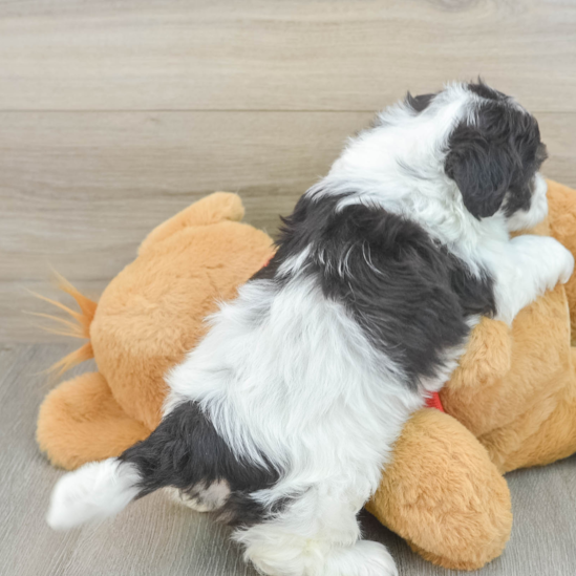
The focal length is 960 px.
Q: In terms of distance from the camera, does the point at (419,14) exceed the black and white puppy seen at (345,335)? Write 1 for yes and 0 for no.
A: 1
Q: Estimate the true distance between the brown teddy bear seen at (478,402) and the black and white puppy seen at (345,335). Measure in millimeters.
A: 115 millimeters
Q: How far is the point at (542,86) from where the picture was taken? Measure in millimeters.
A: 720 millimeters
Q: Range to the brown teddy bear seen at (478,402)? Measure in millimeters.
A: 605 millimeters
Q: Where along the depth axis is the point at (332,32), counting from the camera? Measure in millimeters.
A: 710 millimeters
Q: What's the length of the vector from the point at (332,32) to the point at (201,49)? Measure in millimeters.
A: 99 millimeters
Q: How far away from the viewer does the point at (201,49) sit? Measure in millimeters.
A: 723 millimeters
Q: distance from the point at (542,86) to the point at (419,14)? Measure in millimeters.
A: 107 millimeters
